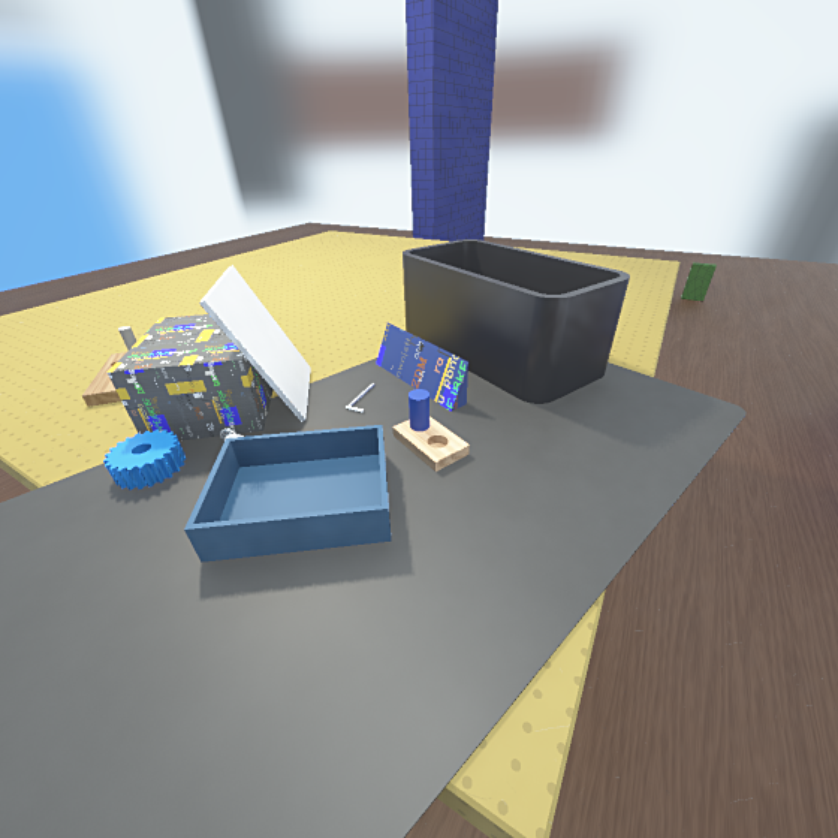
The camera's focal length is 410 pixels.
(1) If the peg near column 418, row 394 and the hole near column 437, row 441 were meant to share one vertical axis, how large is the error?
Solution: 2.8 cm
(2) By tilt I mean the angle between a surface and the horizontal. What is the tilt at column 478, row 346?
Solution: 90°
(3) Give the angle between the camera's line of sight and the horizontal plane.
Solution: 34°
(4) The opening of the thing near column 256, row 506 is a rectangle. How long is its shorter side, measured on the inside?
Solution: 8.4 cm
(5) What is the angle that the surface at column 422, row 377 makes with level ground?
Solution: 66°
